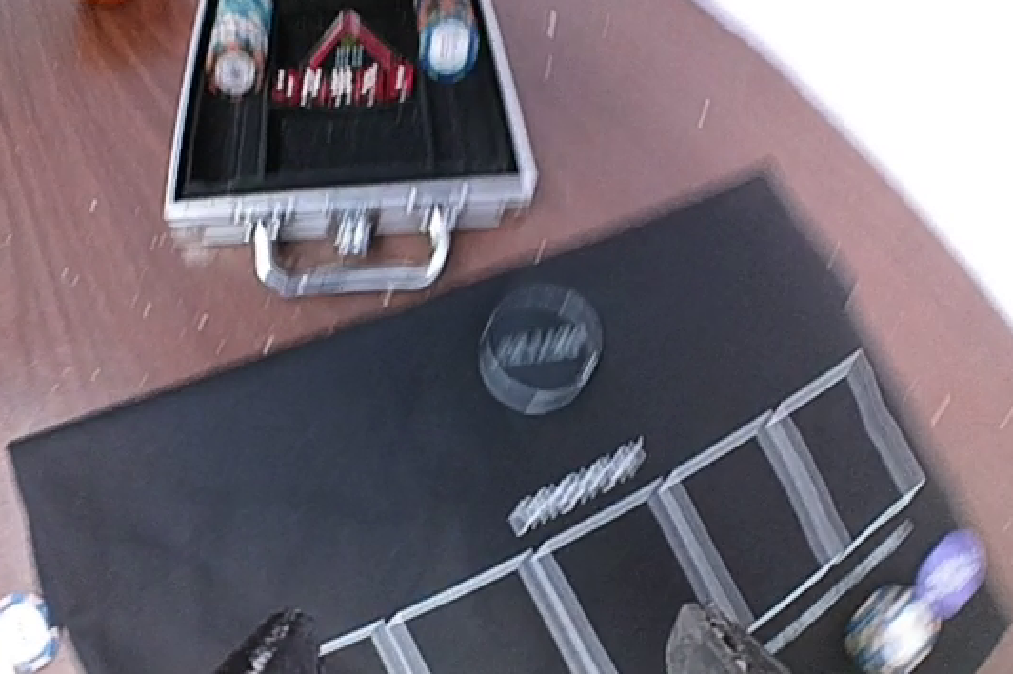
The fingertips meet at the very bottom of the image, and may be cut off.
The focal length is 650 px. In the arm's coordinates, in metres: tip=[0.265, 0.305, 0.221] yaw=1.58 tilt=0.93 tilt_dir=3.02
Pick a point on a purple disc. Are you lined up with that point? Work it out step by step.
Purple disc: at (953, 568)
Spot straight below the gripper: (419, 634)
Error right in the image: about 0.322 m
Error up in the image: about 0.003 m
Image right, in the arm's axes = (cos(yaw), sin(yaw)) = (cos(1.58), sin(1.58)) = (-0.009, 1.000)
Image up, in the arm's axes = (-sin(yaw), cos(yaw)) = (-1.000, -0.009)
Move = error right * image right + error up * image up = 0.322 * (-0.009, 1.000) + 0.003 * (-1.000, -0.009) = (-0.006, 0.322) m
New position = tip + move = (0.265, 0.305) + (-0.006, 0.322) = (0.259, 0.627) m
Distance to move = sqrt((-0.006)^2 + 0.322^2) = 0.322 m
Lined up (within 0.02 m)? 0.322 >= 0.02, so no
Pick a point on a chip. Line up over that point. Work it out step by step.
Chip: at (888, 629)
Spot straight below the gripper: (419, 634)
Error right in the image: about 0.243 m
Error up in the image: about -0.022 m
Image right, in the arm's axes = (cos(yaw), sin(yaw)) = (cos(1.58), sin(1.58)) = (-0.009, 1.000)
Image up, in the arm's axes = (-sin(yaw), cos(yaw)) = (-1.000, -0.009)
Move = error right * image right + error up * image up = 0.243 * (-0.009, 1.000) + (-0.022) * (-1.000, -0.009) = (0.020, 0.243) m
New position = tip + move = (0.265, 0.305) + (0.020, 0.243) = (0.285, 0.548) m
Distance to move = sqrt(0.020^2 + 0.243^2) = 0.244 m
Lined up already (within 0.02 m)? 0.244 >= 0.02, so no
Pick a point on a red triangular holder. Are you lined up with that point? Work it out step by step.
Red triangular holder: at (347, 61)
Spot straight below the gripper: (419, 634)
Error right in the image: about -0.063 m
Error up in the image: about 0.342 m
Image right, in the arm's axes = (cos(yaw), sin(yaw)) = (cos(1.58), sin(1.58)) = (-0.009, 1.000)
Image up, in the arm's axes = (-sin(yaw), cos(yaw)) = (-1.000, -0.009)
Move = error right * image right + error up * image up = -0.063 * (-0.009, 1.000) + 0.342 * (-1.000, -0.009) = (-0.341, -0.066) m
New position = tip + move = (0.265, 0.305) + (-0.341, -0.066) = (-0.076, 0.239) m
Distance to move = sqrt((-0.341)^2 + (-0.066)^2) = 0.347 m
Lined up (within 0.02 m)? 0.347 >= 0.02, so no
